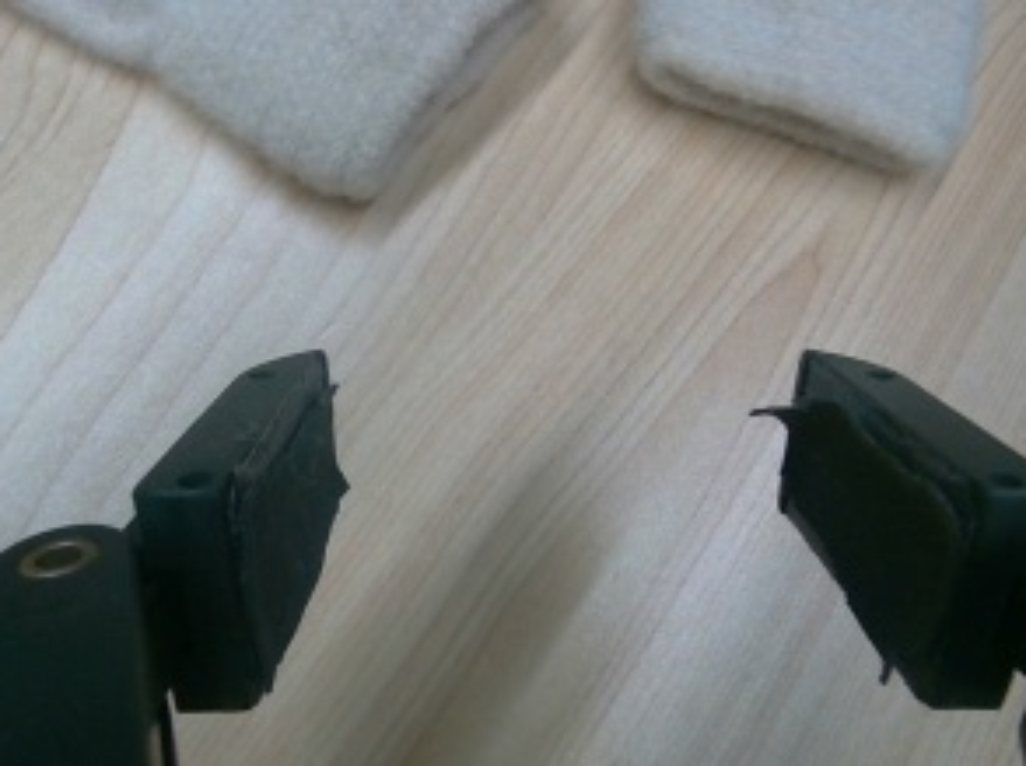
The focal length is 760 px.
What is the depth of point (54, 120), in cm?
14.9
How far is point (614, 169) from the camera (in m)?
0.163
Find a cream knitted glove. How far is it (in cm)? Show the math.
Location: (842, 75)
Endpoints: (653, 85), (968, 85)
Span in the image = 968 − 653 = 315 px
Physical span ≈ 6.6 cm
Depth = focal length × physical span / span in the image = 760 × 6.6 / 315 = 15.9 cm
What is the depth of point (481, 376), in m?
0.148
